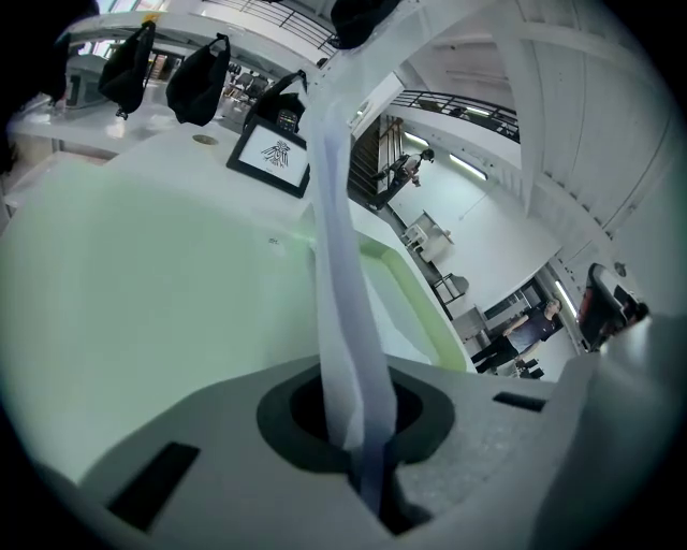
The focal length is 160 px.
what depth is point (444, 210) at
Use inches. 128.7
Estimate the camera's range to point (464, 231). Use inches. 116.5
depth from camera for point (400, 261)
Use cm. 30.1
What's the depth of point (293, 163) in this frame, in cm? 27.2
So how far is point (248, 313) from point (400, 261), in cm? 26.6
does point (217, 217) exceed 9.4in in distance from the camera no
